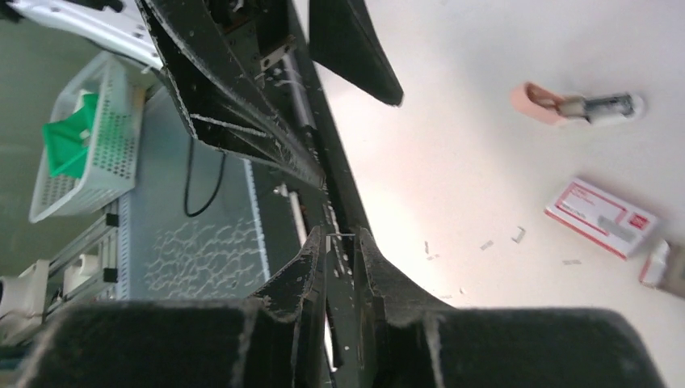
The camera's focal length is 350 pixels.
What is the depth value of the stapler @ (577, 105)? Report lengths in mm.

305 mm

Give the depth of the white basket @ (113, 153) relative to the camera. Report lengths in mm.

688 mm

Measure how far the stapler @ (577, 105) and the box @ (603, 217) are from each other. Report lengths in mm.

101 mm

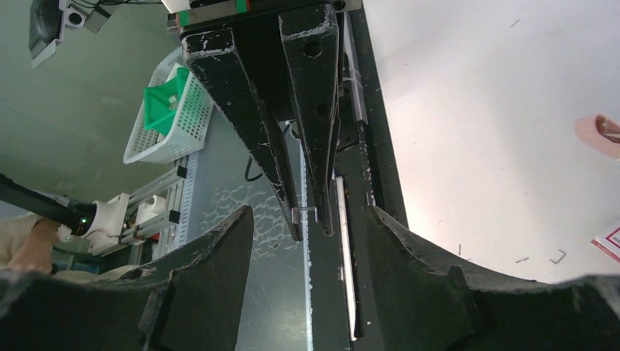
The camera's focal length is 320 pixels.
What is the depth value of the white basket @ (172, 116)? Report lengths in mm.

754 mm

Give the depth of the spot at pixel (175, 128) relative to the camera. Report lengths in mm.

706 mm

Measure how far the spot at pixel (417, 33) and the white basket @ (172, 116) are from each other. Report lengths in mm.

572 mm

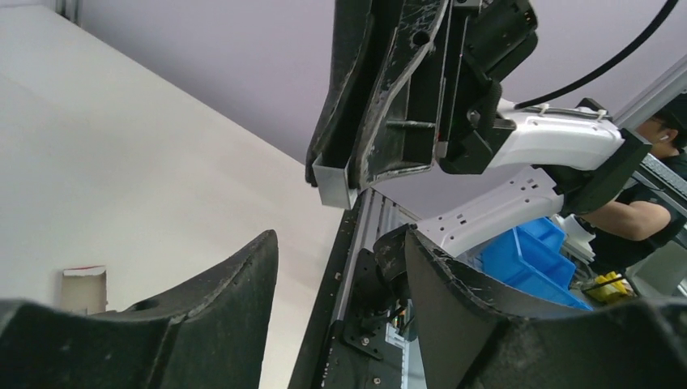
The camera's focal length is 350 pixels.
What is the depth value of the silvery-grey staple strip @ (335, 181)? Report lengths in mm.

129 mm

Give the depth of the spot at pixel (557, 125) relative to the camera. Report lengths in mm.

350 mm

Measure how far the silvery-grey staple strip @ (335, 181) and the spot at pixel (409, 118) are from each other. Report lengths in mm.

77 mm

